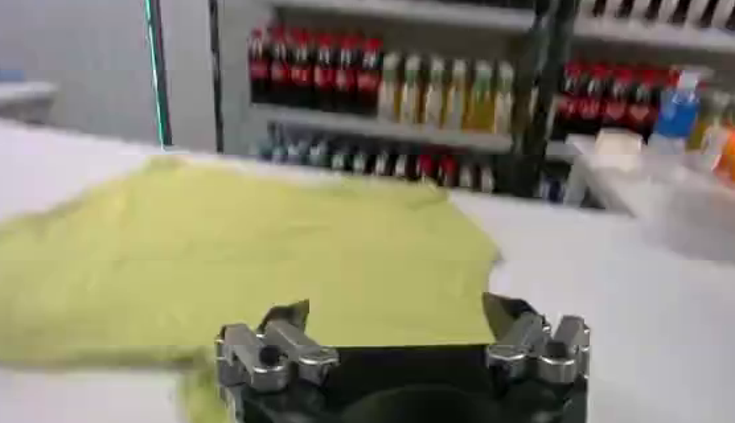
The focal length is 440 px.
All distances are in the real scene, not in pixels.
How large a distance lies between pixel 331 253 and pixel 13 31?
8.258ft

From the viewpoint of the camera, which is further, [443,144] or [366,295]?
[443,144]

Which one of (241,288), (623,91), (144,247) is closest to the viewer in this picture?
(241,288)

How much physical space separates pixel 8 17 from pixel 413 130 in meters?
2.065

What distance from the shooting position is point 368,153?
145.1 centimetres

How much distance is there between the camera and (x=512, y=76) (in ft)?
4.188

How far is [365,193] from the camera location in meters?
0.571

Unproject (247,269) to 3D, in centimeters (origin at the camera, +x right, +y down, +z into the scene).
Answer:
(-10.7, 5.2, 39.8)

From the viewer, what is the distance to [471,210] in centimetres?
54.9

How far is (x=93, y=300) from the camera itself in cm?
34.3

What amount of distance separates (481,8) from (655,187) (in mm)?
742

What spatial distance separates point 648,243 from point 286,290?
42.7 cm

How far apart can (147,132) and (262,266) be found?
6.902 feet

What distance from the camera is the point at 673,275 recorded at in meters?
0.443

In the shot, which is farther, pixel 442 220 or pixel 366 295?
pixel 442 220

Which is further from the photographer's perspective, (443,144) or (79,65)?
(79,65)

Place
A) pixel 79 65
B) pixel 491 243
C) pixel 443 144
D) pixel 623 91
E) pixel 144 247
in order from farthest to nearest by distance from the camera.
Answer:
pixel 79 65
pixel 443 144
pixel 623 91
pixel 491 243
pixel 144 247

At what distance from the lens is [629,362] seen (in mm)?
324

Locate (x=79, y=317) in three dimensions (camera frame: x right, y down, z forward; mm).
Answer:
(-210, 78, 326)

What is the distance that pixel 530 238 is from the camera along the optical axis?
495mm

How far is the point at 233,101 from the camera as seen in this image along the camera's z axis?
1.573 m

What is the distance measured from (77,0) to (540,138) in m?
2.085

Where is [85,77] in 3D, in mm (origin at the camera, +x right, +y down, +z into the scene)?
(-1354, -644, 2158)
